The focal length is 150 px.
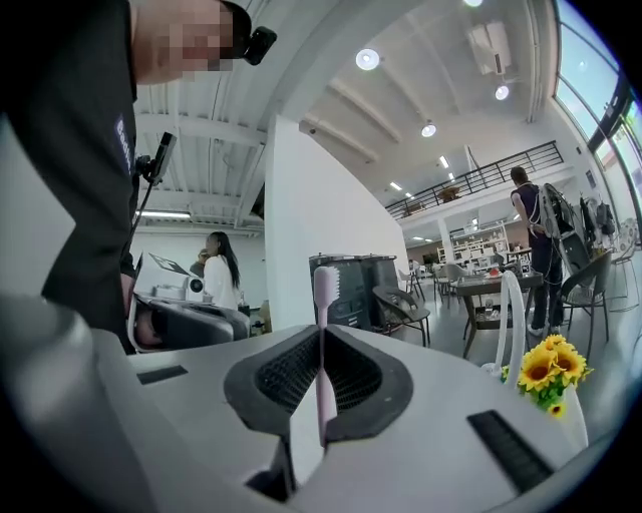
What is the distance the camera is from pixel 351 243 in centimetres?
248.2

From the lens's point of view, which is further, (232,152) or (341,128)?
(341,128)

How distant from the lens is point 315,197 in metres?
2.259

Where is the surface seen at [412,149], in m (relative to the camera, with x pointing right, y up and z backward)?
(3.740, 4.289, -5.095)

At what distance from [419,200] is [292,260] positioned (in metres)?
6.640

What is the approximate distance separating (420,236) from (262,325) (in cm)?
750.2

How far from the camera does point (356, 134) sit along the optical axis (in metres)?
4.833

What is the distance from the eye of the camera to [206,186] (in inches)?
87.91

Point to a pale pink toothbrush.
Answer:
(327, 287)

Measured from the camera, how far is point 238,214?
3.036m

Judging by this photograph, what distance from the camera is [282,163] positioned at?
40.72 inches

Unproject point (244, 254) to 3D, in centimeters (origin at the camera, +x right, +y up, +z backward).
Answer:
(-219.5, -8.6, -391.6)

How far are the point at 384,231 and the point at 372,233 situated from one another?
1.917 feet

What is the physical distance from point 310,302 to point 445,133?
7.257 meters

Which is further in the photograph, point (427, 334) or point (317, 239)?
point (317, 239)

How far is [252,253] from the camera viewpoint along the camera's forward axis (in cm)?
405.3

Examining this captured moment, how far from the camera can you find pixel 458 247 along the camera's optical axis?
4.207 meters

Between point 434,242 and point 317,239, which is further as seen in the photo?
point 434,242
